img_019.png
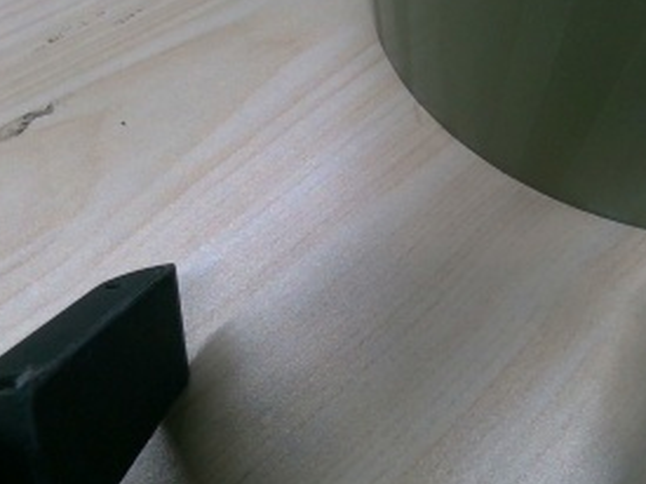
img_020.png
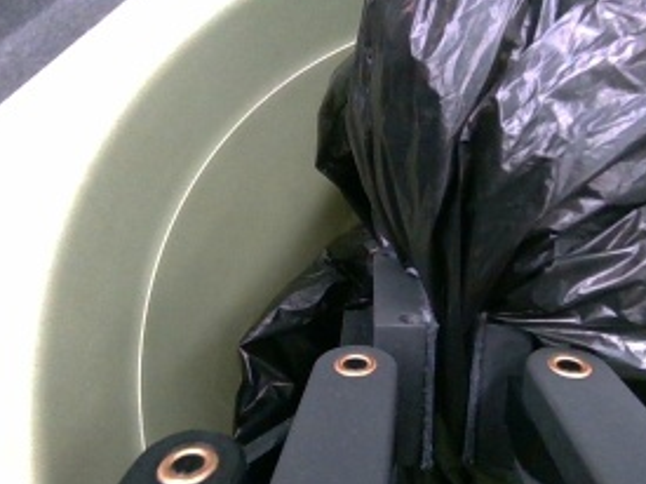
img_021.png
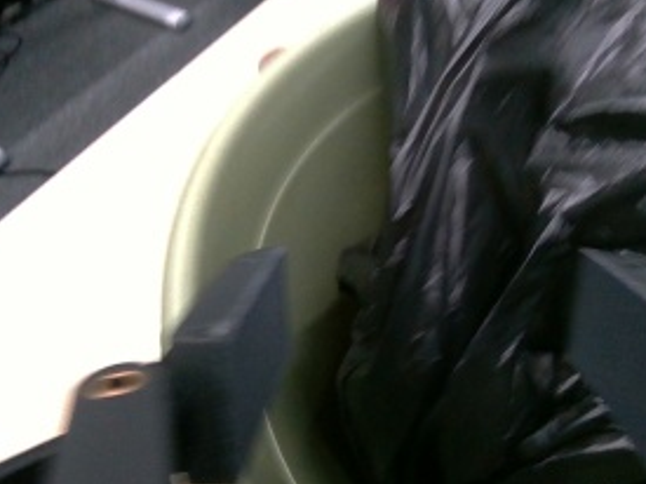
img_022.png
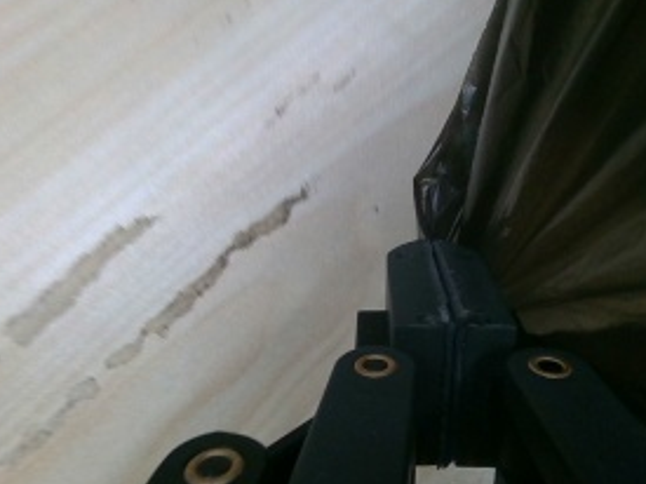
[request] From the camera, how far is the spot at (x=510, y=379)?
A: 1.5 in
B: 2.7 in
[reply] B
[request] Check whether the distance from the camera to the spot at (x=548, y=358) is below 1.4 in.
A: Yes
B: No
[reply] B
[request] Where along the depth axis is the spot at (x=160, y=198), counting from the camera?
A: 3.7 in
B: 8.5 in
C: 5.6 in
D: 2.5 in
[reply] C
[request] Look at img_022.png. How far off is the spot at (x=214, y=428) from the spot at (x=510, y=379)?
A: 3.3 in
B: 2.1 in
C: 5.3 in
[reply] A
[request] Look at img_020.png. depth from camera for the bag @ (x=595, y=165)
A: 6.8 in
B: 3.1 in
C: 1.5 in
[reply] B
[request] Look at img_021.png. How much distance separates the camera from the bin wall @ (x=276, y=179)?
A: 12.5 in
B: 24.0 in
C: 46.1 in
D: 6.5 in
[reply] D
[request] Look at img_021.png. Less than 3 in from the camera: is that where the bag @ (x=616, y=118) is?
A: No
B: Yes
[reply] A
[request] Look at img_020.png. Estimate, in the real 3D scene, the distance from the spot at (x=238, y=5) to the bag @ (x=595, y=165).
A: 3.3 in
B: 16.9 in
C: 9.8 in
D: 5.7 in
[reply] A
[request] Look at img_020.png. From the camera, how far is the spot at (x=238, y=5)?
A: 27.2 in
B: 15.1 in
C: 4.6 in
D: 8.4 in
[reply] C
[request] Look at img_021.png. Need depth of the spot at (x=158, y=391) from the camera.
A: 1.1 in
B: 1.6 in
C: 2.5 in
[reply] C
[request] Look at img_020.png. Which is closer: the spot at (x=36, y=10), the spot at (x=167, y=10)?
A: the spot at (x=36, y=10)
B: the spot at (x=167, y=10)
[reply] B
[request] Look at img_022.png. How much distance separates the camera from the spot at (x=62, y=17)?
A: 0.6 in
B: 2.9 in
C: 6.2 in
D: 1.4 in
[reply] C
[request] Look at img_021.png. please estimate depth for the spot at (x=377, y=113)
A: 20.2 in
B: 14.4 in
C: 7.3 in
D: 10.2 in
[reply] C
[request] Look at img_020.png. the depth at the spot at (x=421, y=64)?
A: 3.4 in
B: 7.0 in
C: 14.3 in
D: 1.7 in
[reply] A
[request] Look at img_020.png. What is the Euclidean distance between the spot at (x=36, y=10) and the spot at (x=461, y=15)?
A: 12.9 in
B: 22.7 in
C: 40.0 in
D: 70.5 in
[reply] D
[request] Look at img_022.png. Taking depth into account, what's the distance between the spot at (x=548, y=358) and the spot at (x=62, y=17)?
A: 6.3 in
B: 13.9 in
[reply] A
